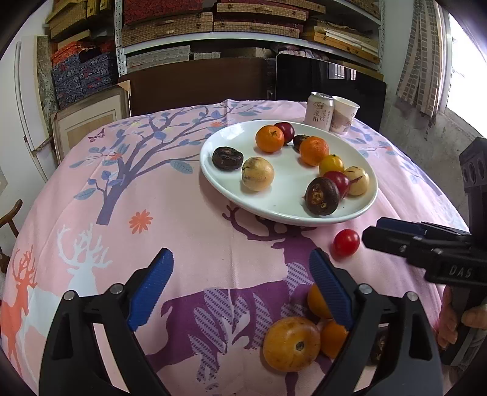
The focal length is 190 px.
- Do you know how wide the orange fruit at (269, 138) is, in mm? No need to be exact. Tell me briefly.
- Best guess: 45 mm.
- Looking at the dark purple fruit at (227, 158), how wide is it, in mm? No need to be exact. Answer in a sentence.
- I'd estimate 42 mm.
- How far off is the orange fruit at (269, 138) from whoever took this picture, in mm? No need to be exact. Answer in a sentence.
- It's about 273 mm away.
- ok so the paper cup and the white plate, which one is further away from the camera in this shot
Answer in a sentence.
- I think the paper cup.
